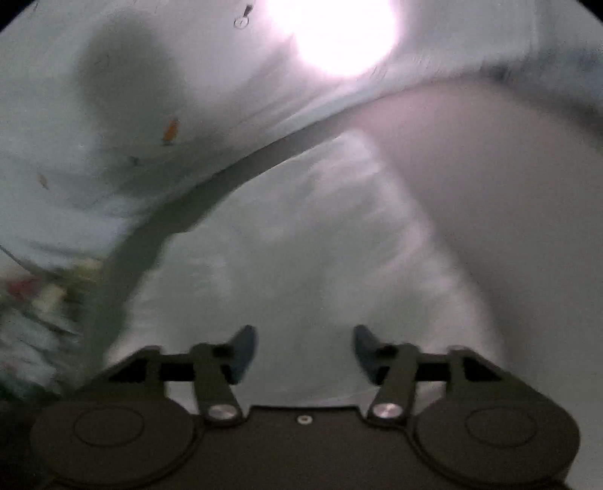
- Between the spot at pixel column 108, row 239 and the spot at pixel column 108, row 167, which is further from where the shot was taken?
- The spot at pixel column 108, row 239
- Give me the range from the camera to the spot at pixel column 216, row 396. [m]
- 0.063 m
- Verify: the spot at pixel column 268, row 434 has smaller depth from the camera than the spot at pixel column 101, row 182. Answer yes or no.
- Yes
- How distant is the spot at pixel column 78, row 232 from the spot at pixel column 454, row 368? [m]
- 0.727 m
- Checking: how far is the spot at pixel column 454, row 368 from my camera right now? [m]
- 0.075 m
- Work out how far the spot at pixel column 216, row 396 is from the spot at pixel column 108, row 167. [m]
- 0.596 m
